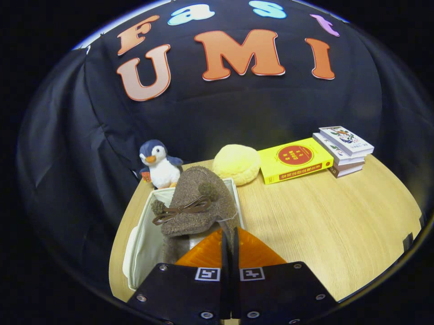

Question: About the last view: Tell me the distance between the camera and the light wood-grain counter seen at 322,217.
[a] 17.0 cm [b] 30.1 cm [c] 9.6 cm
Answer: b

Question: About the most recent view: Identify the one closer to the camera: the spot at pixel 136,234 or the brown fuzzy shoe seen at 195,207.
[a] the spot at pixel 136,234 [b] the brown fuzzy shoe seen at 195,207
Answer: b

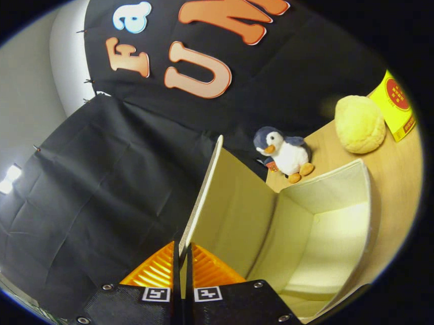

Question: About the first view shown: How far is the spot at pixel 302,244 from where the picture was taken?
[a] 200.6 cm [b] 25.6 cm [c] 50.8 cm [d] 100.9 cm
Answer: b

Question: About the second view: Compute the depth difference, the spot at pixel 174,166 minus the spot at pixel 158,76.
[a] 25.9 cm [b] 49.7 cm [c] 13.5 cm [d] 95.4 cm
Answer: a

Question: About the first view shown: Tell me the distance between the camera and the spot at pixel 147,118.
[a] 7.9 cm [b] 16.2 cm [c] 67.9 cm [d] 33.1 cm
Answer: c

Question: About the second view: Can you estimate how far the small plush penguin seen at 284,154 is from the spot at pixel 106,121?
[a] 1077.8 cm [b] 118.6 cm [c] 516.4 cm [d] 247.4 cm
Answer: b

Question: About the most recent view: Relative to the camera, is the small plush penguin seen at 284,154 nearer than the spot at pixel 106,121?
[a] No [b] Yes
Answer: b

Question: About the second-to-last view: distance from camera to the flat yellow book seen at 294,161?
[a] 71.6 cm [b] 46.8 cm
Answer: b

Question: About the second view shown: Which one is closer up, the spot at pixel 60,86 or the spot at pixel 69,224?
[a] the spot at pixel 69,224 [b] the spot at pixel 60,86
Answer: a

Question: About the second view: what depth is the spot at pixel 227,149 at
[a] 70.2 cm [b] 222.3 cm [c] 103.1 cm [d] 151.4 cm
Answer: c

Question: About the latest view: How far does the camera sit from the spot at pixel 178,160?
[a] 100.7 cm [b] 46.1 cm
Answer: a

